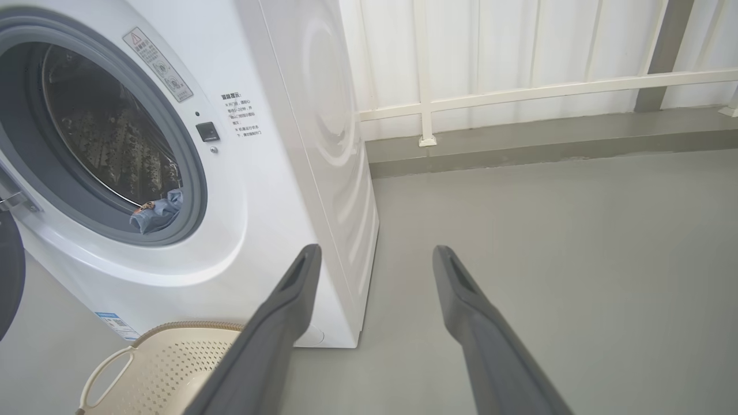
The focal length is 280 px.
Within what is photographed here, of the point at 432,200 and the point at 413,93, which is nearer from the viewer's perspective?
the point at 432,200

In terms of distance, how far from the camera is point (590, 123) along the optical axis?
1107mm

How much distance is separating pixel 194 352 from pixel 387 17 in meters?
1.176

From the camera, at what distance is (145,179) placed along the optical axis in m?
0.543

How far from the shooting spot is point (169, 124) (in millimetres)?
337

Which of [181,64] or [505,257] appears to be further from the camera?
[505,257]

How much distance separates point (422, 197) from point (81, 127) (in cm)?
88.4

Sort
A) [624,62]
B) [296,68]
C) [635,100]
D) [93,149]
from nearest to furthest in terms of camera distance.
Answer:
[296,68] < [93,149] < [624,62] < [635,100]

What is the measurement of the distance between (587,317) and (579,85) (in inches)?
35.35

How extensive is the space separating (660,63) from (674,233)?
72.9 cm

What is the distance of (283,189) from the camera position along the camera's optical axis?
35.1 centimetres

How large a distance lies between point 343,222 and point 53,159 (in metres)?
0.495

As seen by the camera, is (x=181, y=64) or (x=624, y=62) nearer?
(x=181, y=64)

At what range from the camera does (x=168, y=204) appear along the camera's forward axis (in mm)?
476

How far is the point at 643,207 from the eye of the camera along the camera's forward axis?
0.760m

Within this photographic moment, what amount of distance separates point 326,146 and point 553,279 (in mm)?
575

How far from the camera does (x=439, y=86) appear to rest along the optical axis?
1109 millimetres

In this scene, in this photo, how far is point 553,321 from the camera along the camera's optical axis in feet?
1.824

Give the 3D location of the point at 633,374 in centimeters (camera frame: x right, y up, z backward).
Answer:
(44.4, -24.3, -45.1)

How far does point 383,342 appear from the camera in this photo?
1.937 feet

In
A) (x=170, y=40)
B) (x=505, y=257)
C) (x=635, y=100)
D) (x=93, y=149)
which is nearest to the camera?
(x=170, y=40)

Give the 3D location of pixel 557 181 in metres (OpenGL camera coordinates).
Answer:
(0.637, 0.163, -0.941)

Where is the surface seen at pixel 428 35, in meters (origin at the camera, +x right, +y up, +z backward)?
(0.218, 0.703, -1.011)
